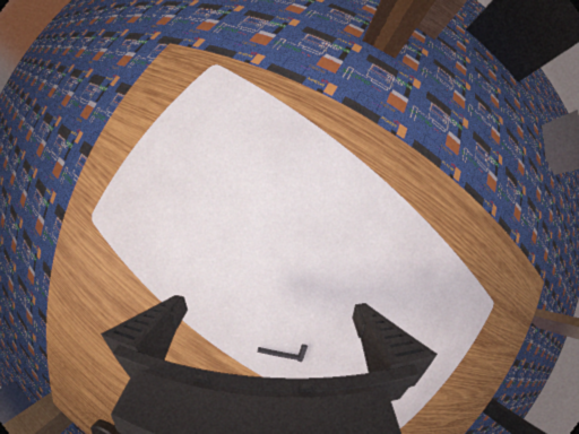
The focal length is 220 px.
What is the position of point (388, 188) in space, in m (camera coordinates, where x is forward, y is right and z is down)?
(0.181, 0.088, -0.026)

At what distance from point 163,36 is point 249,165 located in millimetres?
1384

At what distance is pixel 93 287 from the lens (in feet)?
0.512

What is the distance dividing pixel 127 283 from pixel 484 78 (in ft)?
7.047

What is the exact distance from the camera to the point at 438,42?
37.47 inches

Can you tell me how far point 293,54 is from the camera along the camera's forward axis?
0.850m

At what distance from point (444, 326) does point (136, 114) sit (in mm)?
395

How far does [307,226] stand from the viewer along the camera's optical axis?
0.571ft

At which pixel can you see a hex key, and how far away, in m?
(285,355), 0.159 m

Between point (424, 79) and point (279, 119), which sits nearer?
point (279, 119)

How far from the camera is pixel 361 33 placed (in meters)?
0.896

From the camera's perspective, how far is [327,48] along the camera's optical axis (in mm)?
867

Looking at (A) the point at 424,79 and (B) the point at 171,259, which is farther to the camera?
(A) the point at 424,79

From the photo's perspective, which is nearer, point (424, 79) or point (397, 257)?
point (397, 257)

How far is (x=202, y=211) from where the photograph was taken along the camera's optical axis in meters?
0.169

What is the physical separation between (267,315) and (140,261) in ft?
0.398

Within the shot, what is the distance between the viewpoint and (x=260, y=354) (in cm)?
16.3

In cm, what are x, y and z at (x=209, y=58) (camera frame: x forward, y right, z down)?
(18.2, -8.5, -17.0)
